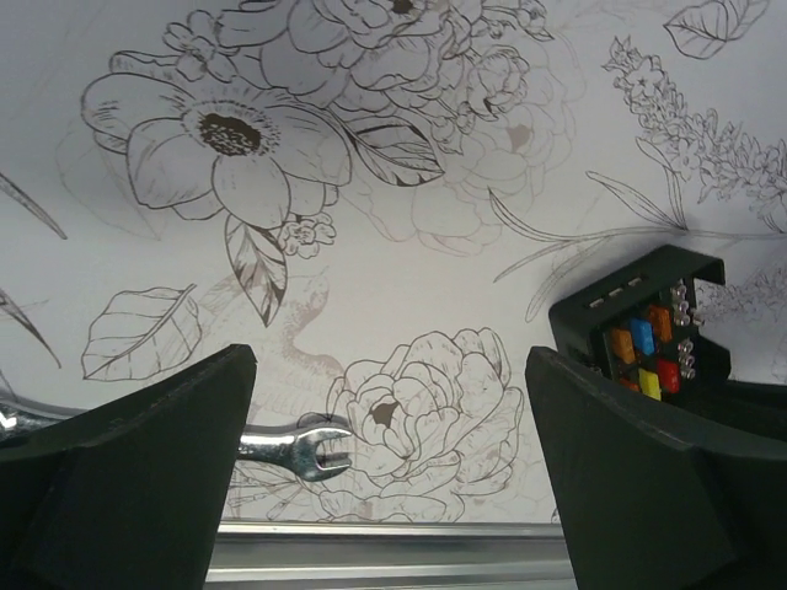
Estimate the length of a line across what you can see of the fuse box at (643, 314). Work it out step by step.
Actual size ≈ 8.5 cm
Edges: (624, 266), (678, 399)
Apparent size = √((678 − 624)² + (399 − 266)²) = 144 px
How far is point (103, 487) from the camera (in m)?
0.075
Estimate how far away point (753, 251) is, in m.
0.301
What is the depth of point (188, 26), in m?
0.172
